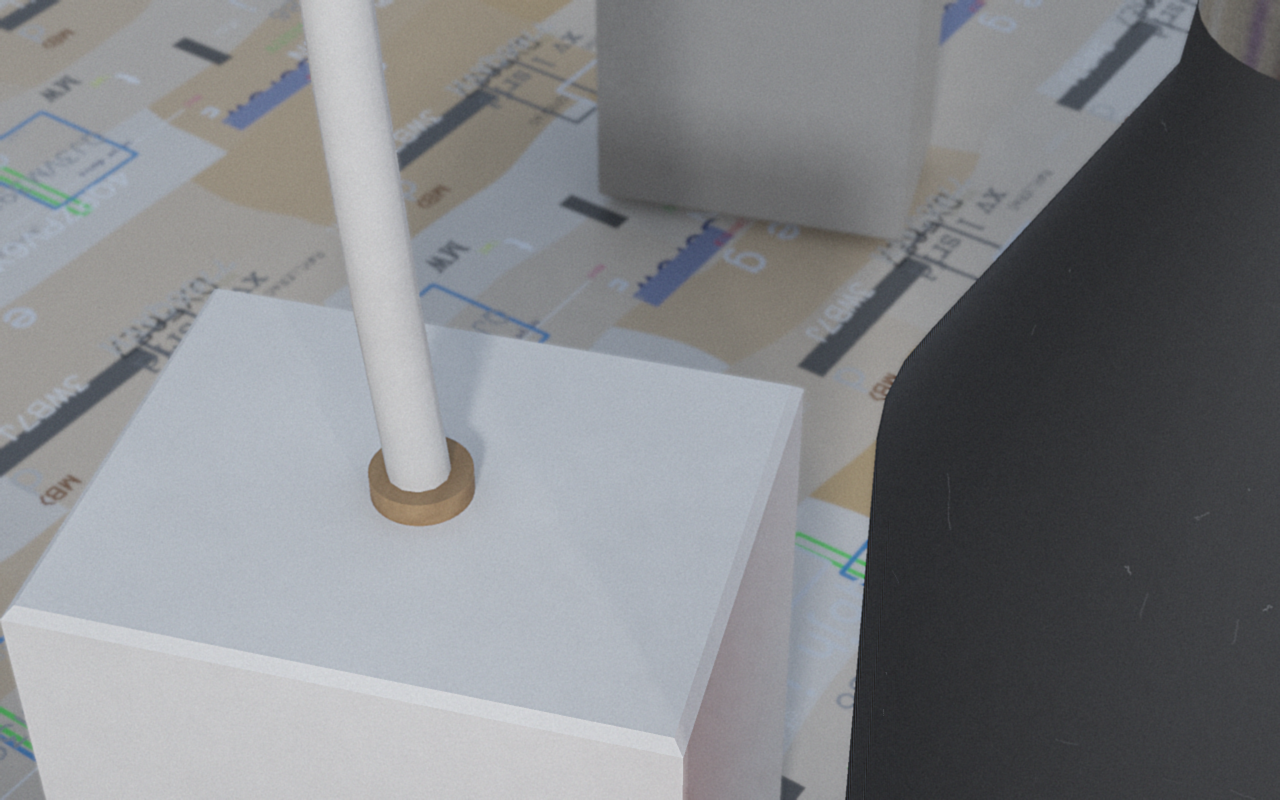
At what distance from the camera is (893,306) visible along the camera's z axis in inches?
26.84

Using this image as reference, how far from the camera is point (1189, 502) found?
246mm

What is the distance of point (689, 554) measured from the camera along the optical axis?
1.330 feet

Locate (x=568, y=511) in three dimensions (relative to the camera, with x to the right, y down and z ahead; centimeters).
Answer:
(-1.3, 2.0, 41.3)

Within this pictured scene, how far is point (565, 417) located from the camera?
43.2 centimetres

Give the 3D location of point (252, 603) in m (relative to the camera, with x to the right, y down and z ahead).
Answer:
(-0.065, 0.034, 0.397)

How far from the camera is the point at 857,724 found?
308 millimetres

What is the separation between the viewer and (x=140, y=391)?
654 mm

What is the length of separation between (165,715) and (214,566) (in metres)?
0.027

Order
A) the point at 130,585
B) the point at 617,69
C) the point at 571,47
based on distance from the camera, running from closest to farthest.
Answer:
the point at 130,585 < the point at 617,69 < the point at 571,47

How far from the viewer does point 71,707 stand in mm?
407

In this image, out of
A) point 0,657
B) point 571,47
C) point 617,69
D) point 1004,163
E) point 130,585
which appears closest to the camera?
point 130,585

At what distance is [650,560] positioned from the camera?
15.91 inches

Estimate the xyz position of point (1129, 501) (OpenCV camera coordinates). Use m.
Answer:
(0.052, 0.011, 0.249)

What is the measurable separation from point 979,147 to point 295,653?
40.8 centimetres

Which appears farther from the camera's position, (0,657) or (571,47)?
(571,47)

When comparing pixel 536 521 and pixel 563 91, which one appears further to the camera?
pixel 563 91

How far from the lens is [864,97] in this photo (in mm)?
670

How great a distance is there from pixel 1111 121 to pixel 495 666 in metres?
0.427

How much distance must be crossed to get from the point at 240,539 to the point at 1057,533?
0.192 m

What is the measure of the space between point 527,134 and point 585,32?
0.063 meters

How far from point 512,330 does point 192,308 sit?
9.3 cm
